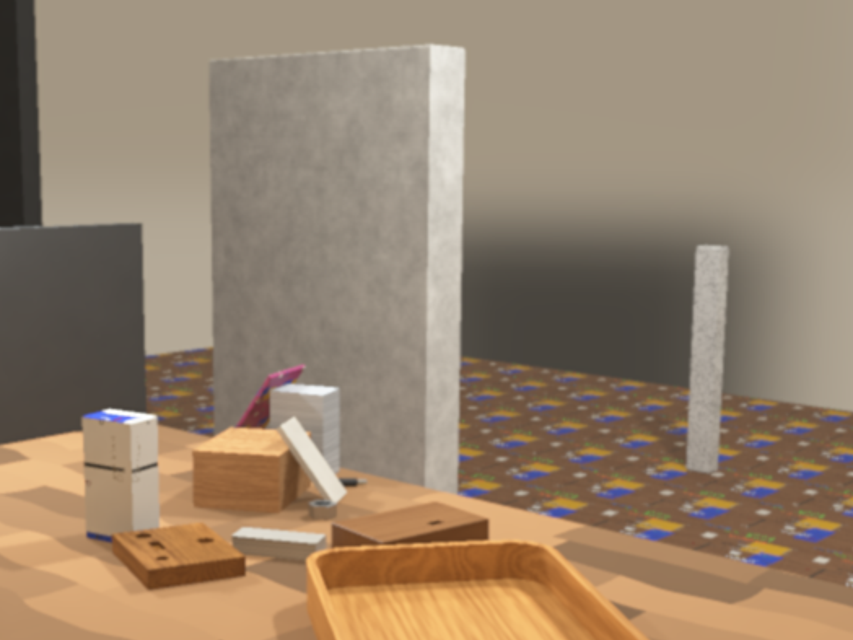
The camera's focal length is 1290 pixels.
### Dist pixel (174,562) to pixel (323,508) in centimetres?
approximately 22.9 cm

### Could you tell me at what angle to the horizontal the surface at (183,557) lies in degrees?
approximately 2 deg

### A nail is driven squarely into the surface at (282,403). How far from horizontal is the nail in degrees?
approximately 0 deg

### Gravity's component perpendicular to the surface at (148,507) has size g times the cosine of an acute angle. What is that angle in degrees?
approximately 90 deg

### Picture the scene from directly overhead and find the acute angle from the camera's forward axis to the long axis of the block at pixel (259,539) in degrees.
approximately 76 deg

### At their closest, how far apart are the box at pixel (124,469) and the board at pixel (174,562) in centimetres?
approximately 0.6 cm

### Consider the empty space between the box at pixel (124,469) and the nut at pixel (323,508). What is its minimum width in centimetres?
approximately 15.7 cm

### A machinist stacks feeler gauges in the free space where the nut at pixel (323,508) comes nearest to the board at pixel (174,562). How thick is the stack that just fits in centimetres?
approximately 12.5 cm

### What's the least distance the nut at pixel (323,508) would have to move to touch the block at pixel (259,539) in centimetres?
approximately 9.9 cm

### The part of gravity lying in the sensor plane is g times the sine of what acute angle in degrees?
approximately 83 deg

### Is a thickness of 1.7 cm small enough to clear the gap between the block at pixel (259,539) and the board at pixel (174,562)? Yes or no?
no

